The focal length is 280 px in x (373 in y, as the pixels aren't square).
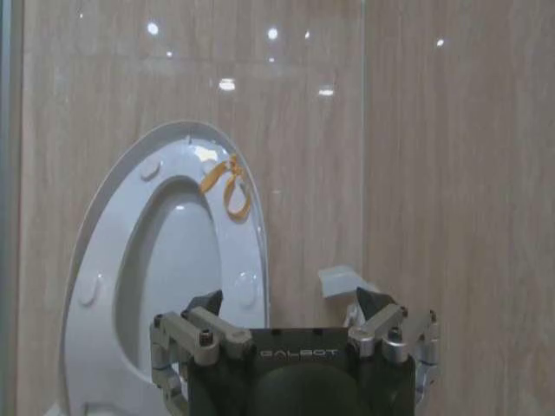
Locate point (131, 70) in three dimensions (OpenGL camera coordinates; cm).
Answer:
(-46.7, 33.1, -86.5)

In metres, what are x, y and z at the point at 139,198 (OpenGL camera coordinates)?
(-0.295, 0.020, -0.578)

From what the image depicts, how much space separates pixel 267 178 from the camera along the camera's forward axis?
86.1 cm

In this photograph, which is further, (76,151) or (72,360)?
(76,151)

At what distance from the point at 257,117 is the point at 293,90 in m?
0.13

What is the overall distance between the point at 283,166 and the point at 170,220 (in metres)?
0.37

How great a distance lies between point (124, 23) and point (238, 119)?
0.42m

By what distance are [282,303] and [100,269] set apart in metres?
0.48

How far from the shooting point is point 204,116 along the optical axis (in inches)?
34.31

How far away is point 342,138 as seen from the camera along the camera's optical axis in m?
0.87

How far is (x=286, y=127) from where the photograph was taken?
34.42 inches

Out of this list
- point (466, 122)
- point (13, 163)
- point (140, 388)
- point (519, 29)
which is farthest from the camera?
point (13, 163)

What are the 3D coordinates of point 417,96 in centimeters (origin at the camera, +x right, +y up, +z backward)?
(26.7, 16.9, -54.3)

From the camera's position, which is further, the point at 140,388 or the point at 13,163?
the point at 13,163

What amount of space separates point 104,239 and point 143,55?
52.3 cm

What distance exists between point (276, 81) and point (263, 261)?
513 mm

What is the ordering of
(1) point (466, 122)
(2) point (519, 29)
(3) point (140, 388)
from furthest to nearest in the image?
(3) point (140, 388)
(1) point (466, 122)
(2) point (519, 29)

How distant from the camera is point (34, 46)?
0.85 meters

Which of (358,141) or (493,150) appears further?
(358,141)

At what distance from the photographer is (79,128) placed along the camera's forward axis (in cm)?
84.8

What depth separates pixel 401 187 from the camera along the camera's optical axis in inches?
23.67

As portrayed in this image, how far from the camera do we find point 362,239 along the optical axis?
0.84m

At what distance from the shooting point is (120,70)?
2.831ft
